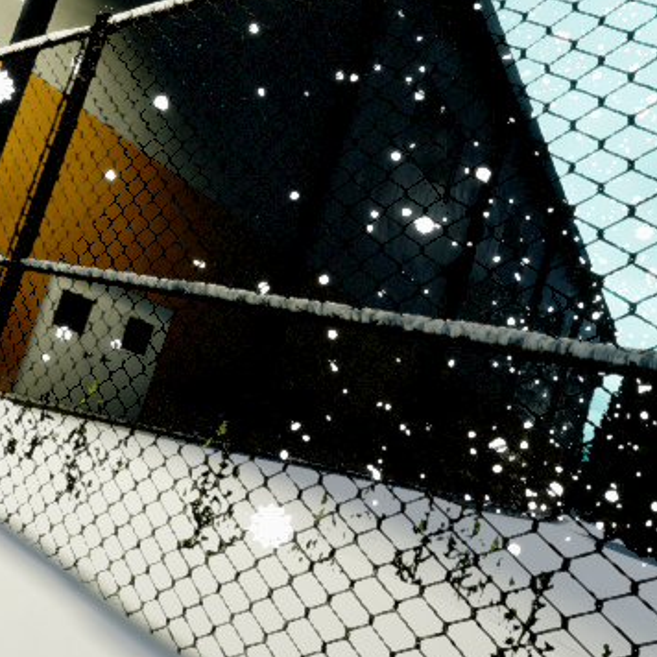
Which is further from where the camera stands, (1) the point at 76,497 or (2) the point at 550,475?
(2) the point at 550,475

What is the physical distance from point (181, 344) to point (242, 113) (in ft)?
17.2

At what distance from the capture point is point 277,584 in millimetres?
3359

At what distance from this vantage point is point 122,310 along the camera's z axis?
11544 millimetres

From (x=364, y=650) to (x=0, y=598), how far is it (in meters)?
1.66

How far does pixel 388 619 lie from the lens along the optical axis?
134 inches

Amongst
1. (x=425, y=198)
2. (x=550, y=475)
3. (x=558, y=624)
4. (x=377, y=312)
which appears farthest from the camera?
(x=550, y=475)

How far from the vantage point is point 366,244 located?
18.3 metres

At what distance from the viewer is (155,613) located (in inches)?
92.5

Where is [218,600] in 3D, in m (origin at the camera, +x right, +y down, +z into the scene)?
(-0.54, 1.34, 2.76)

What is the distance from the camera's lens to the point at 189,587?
2.80m

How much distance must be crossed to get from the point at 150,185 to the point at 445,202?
526 inches

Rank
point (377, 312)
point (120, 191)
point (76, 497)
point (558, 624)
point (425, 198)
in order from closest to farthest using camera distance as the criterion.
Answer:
point (377, 312)
point (76, 497)
point (558, 624)
point (120, 191)
point (425, 198)

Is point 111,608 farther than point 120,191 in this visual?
No

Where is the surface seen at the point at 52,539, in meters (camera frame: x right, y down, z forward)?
(-1.41, 1.08, 2.83)

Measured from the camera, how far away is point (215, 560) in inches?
135

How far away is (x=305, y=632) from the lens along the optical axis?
2731 mm

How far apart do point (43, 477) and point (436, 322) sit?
344 cm

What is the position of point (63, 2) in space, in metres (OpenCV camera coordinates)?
(-4.31, -5.21, 9.67)

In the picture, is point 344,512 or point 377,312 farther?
point 344,512

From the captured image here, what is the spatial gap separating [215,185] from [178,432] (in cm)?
548

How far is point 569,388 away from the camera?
4413 centimetres

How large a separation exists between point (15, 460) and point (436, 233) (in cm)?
1937
